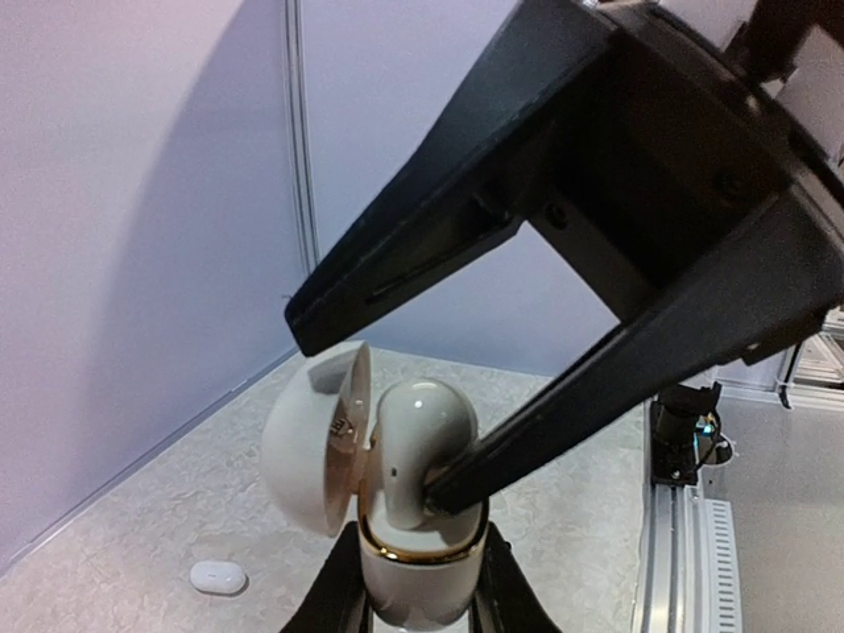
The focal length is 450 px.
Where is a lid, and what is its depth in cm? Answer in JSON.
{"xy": [314, 431], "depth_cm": 6.5}
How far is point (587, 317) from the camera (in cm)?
80.6
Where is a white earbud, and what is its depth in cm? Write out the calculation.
Pixel: (426, 418)
Endpoints: (384, 489), (449, 385)
Size in pixels = √((449 − 384)² + (489 − 385)²) = 123 px
Actual size ≈ 1.9 cm
Distance from the camera = focal length × actual size ÷ size in pixels = 450 × 1.9 ÷ 123 = 7.0 cm
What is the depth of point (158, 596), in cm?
38.3
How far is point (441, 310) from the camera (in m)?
0.930
